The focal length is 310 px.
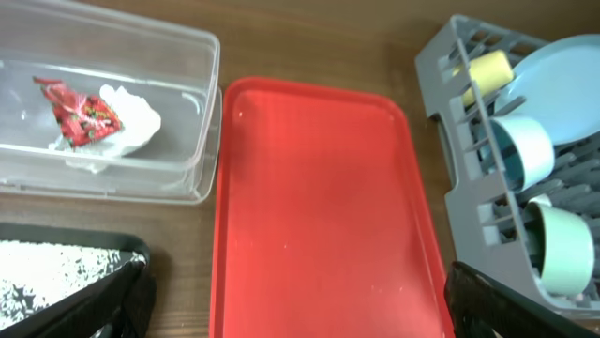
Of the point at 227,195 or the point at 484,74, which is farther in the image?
the point at 484,74

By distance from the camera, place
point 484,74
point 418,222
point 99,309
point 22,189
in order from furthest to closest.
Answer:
point 484,74
point 418,222
point 22,189
point 99,309

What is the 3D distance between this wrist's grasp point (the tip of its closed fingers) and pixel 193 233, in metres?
0.289

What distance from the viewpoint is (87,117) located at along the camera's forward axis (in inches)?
13.61

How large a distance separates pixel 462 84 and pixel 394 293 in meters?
0.340

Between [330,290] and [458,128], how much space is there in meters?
0.320

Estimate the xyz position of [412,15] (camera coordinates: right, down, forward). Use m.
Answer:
(0.223, -0.303, 0.591)

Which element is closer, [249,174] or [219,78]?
[249,174]

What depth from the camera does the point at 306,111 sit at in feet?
1.570

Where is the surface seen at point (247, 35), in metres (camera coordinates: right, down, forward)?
(-0.091, -0.235, 0.528)

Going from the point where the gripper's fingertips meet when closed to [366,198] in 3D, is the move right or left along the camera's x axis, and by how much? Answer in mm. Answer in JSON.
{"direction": "right", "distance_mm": 97}

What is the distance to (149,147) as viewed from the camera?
38.6cm

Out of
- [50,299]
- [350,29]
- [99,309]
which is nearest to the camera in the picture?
[99,309]

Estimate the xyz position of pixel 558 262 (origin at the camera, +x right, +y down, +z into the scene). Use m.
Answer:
(0.279, 0.100, 0.323)

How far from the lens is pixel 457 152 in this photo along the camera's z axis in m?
0.467

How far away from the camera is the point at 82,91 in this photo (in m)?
0.396

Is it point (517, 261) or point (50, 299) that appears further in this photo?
point (517, 261)

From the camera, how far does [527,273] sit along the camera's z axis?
0.336 m

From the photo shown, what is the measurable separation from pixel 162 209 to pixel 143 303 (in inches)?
11.41

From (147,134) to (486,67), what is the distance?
1.691 ft

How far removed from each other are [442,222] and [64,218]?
489 mm

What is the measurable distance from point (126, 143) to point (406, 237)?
14.90 inches

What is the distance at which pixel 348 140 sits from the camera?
1.557 feet

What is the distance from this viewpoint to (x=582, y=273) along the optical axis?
327mm

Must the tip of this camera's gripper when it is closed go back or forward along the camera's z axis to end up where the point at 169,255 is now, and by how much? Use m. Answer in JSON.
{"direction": "forward", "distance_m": 0.241}

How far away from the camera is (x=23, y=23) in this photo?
0.354 metres

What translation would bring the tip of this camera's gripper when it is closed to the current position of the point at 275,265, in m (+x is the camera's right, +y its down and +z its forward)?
(-0.028, 0.079, 0.264)
